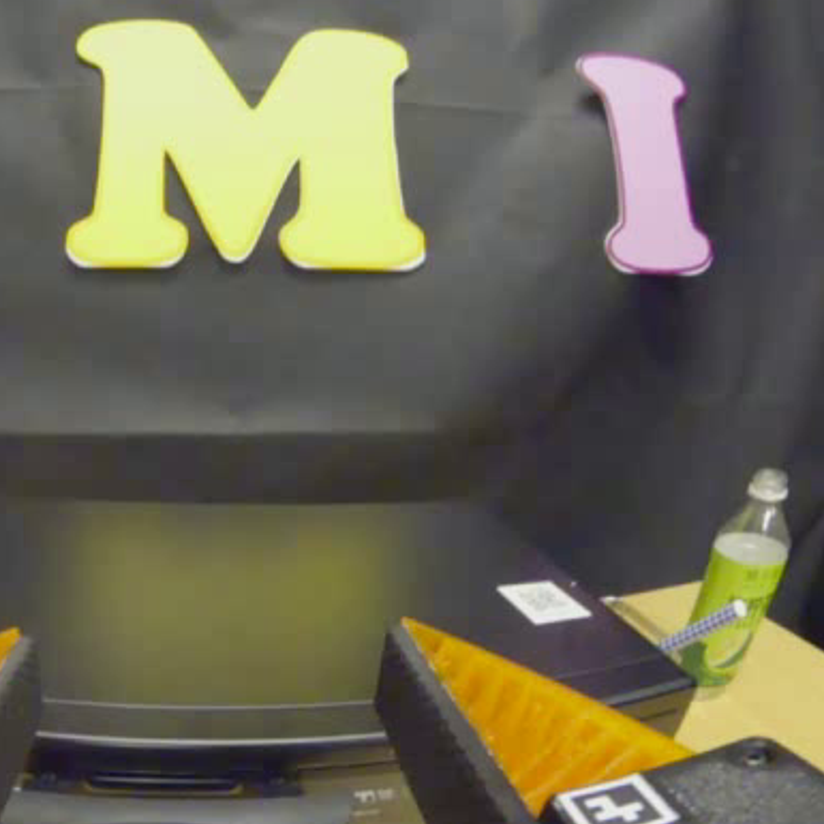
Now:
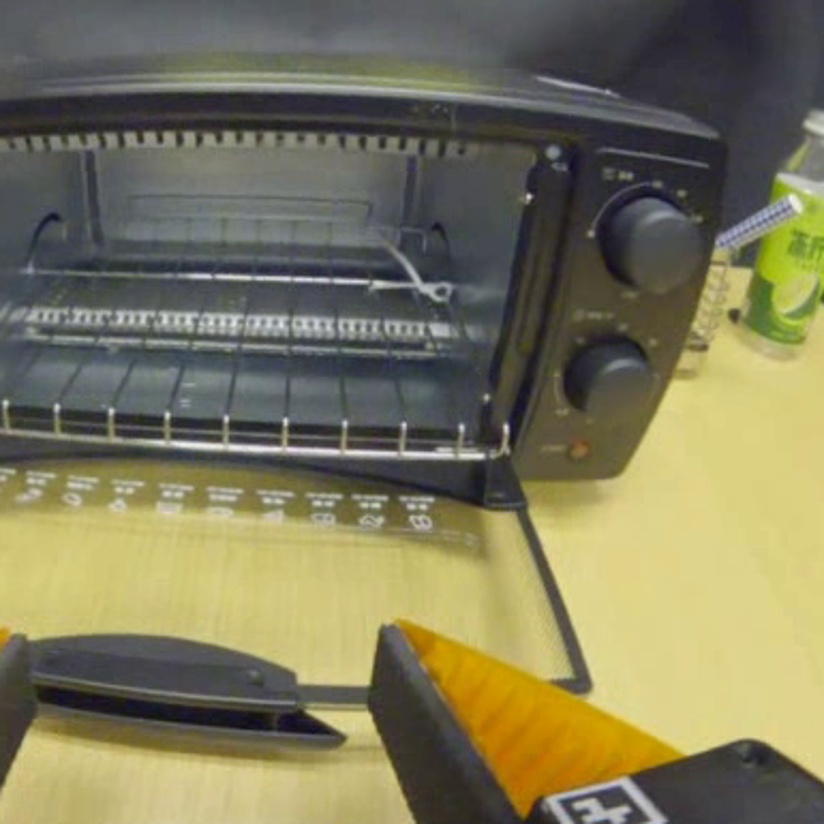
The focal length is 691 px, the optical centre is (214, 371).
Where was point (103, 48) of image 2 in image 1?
[11, 413]
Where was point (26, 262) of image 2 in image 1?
out of view
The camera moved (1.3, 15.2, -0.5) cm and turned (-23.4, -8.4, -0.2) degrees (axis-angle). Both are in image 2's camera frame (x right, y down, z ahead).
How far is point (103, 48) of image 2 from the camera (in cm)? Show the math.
Same point in image 1: (11, 413)
Lens distortion: too large to triangulate
Depth ≈ 58.1 cm
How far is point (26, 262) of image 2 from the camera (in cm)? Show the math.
Same point in image 1: out of view, so can't triangulate
Depth ≈ 37.5 cm
